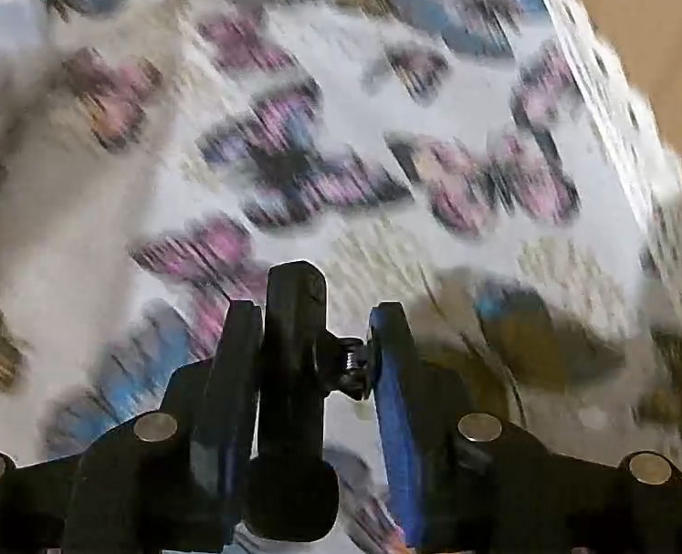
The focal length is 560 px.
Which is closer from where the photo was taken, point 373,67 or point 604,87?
point 604,87

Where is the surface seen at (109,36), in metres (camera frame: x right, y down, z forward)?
(-0.118, -0.119, 0.251)

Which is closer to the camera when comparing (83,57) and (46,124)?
(46,124)

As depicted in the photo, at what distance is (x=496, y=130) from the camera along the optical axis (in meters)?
0.23

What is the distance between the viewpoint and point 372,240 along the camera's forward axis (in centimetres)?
19.9

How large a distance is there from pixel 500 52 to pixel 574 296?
5.31 inches

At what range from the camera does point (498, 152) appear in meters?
0.22

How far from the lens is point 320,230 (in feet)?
0.66

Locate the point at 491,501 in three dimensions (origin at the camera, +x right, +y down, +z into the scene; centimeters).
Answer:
(2.0, 3.0, 6.9)

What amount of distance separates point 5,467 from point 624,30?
0.812 ft

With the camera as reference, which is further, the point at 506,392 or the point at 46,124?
the point at 46,124

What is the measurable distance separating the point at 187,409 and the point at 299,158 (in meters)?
0.15

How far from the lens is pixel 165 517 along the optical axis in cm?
6.8

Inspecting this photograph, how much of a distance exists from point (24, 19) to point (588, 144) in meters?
0.26

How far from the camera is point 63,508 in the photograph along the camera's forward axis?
0.07m

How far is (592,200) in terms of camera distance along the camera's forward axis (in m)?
0.21

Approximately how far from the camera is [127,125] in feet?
0.73

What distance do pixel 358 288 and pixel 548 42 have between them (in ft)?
0.55

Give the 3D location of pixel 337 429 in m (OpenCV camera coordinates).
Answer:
(-0.001, 0.045, 0.162)

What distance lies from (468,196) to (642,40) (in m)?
0.10

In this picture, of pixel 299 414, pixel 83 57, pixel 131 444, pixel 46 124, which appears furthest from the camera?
pixel 83 57

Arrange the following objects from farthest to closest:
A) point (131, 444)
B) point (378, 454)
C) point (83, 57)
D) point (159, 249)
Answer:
point (83, 57)
point (159, 249)
point (378, 454)
point (131, 444)

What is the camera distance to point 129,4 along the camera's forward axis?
0.26 meters
